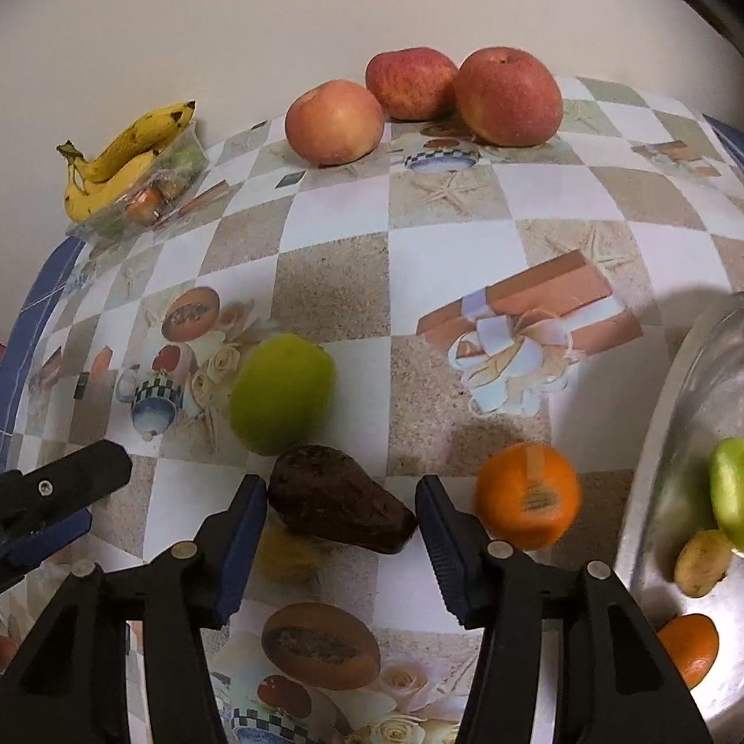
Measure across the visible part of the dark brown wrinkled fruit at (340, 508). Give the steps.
Real size ≈ 2.9 cm
Edge pixels: (333, 541), (353, 459)
Apparent size = √((353 − 333)² + (541 − 459)²) = 84 px
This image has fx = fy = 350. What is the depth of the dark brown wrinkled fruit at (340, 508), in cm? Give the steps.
Distance = focal length × real size ÷ apparent size = 350 × 2.9 ÷ 84 = 12.1 cm
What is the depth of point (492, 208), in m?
0.15
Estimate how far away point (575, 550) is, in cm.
9.8
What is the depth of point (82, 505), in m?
0.09
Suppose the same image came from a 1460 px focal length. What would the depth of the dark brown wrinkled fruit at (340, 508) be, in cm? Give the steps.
Distance = focal length × real size ÷ apparent size = 1460 × 2.9 ÷ 84 = 50.4 cm
